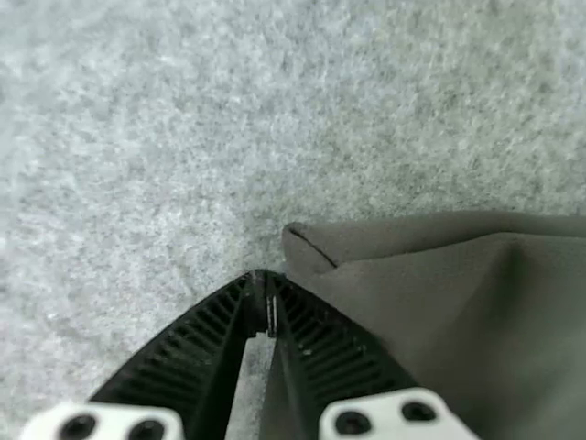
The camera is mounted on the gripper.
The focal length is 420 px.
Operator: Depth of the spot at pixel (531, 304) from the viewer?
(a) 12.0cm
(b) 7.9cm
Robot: (a) 12.0cm
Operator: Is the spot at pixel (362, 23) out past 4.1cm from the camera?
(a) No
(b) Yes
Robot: (b) Yes
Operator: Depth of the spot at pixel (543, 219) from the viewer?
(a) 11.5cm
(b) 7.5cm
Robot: (a) 11.5cm
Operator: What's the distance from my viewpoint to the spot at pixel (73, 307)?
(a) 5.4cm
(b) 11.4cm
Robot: (b) 11.4cm
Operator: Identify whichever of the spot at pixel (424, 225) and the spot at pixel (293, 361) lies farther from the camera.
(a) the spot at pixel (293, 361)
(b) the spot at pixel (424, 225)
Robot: (b) the spot at pixel (424, 225)
